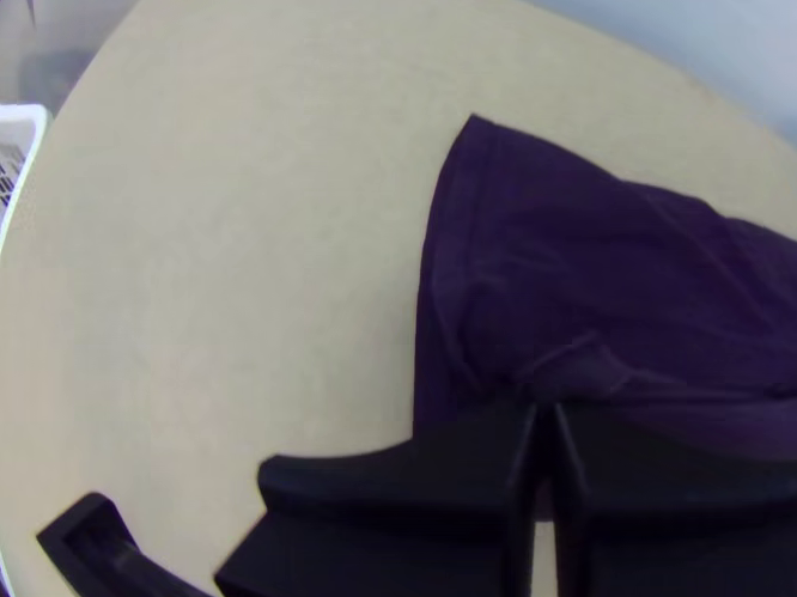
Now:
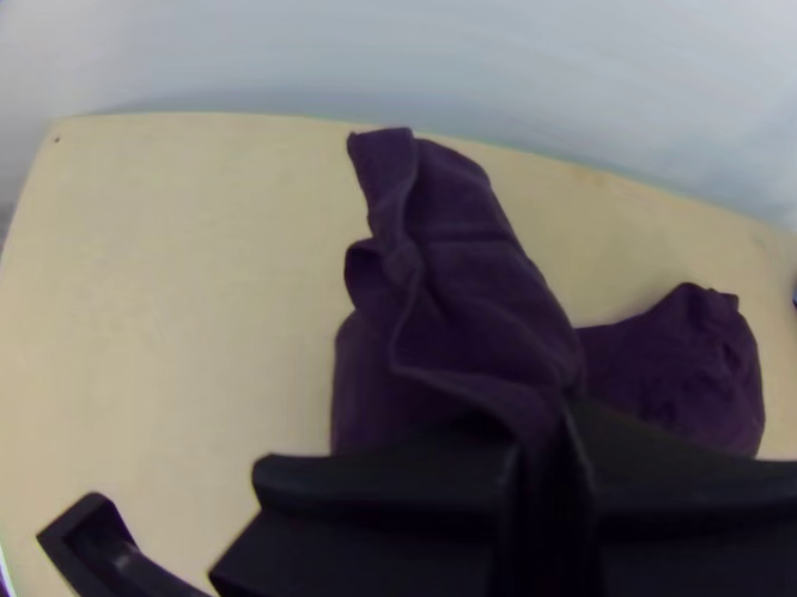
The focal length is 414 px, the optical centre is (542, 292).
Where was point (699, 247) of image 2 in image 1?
[786, 176]
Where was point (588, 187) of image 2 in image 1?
[696, 94]
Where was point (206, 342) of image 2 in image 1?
[334, 112]
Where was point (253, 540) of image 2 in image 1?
on the gripper
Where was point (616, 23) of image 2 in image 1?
out of view
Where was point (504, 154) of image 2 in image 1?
[628, 48]
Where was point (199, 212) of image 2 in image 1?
[346, 18]
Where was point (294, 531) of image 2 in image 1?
on the gripper
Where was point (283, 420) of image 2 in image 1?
[402, 191]
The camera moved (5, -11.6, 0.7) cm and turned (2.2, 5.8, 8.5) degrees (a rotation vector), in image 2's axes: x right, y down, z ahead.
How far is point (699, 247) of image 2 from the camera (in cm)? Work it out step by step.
Match in image 1: (786, 176)
Lens distortion: too large to triangulate
Estimated depth: about 47.2 cm
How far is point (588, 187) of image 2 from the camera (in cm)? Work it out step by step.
Match in image 1: (696, 94)
Lens distortion: too large to triangulate
Estimated depth: about 41.4 cm
